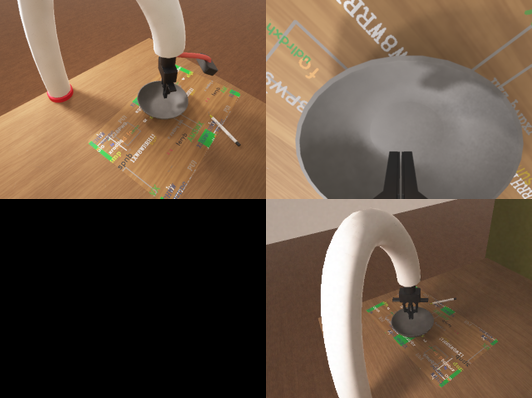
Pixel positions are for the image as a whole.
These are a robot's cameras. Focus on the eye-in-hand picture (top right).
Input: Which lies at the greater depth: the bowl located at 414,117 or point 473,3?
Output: The bowl located at 414,117
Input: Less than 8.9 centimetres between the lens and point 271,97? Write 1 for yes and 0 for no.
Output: 0
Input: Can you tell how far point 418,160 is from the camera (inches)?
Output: About 7.8 inches
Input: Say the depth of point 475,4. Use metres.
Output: About 0.136 metres
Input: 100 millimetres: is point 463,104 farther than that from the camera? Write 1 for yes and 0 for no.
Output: 1
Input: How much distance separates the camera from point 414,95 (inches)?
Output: About 6.5 inches
